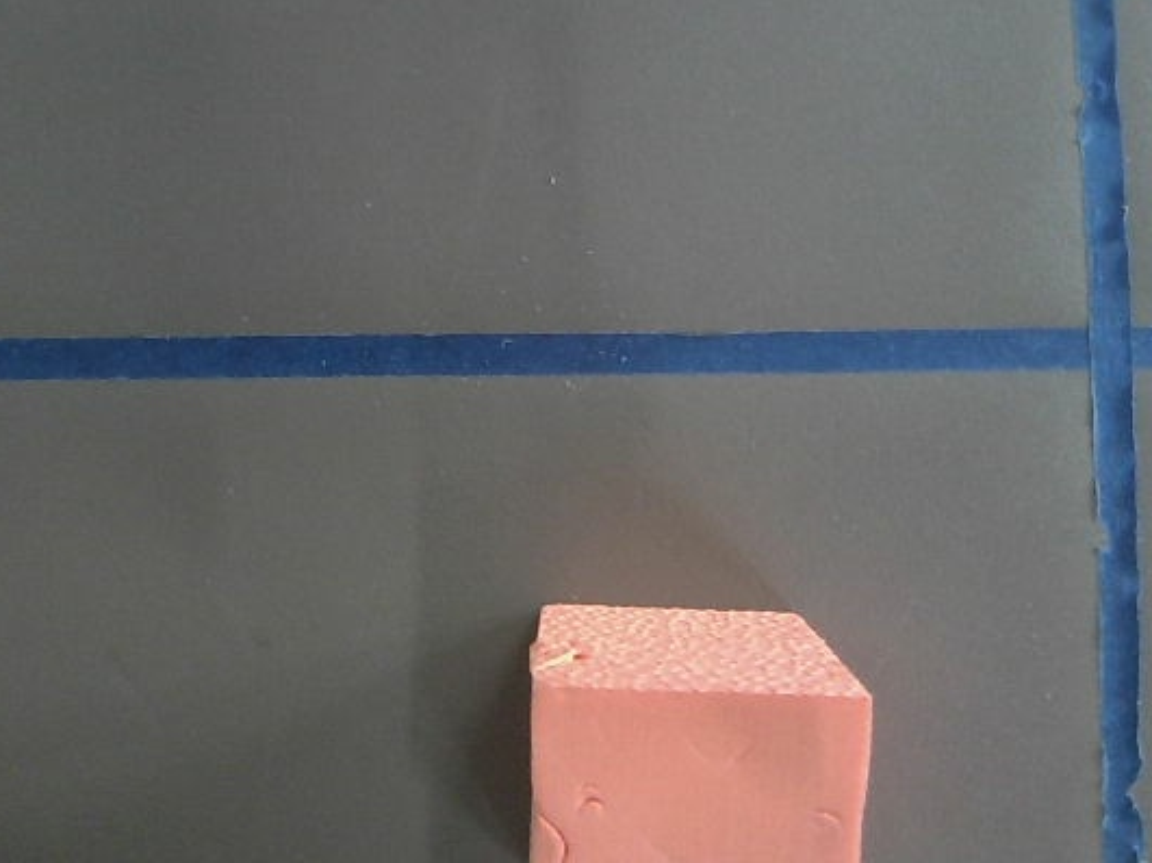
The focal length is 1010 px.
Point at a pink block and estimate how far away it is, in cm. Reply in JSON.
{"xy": [697, 733], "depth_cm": 17.3}
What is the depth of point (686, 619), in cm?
22.6
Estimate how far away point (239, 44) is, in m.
0.240
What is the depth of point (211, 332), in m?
0.237
